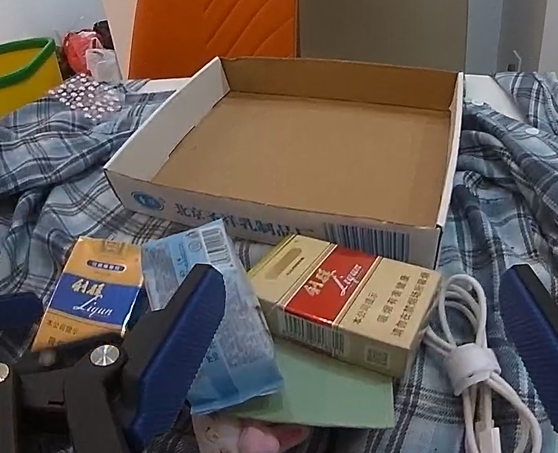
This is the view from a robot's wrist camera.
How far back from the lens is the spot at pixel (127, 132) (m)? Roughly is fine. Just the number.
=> 0.39
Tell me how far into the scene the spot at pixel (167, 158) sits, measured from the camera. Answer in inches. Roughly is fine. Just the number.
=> 14
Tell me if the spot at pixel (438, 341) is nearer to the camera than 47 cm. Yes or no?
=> Yes
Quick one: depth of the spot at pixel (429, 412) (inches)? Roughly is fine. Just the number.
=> 7
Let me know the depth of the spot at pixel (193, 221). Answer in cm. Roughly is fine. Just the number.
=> 29
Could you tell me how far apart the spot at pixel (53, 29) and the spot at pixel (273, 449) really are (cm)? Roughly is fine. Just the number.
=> 344
